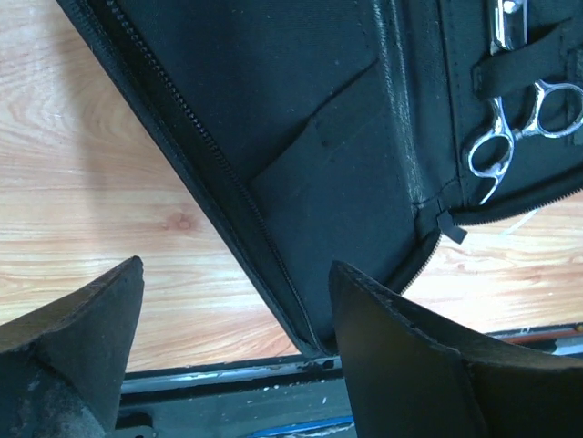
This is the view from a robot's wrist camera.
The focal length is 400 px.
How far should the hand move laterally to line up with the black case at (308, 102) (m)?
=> 0.026 m to the right
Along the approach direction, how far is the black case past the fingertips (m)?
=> 0.044 m
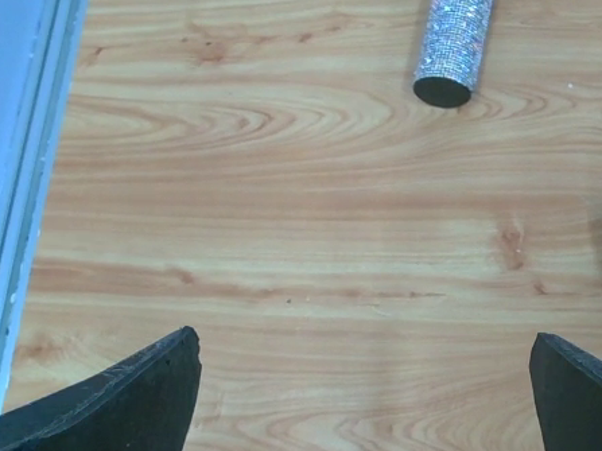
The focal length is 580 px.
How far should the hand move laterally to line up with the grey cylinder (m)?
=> 0.058 m to the right
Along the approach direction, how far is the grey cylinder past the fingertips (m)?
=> 0.287 m
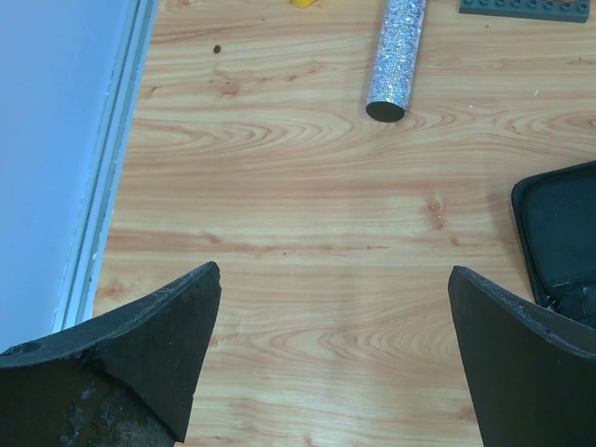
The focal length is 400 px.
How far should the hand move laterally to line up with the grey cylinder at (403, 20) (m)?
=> 0.064 m to the right
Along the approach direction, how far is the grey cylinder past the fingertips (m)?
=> 0.321 m
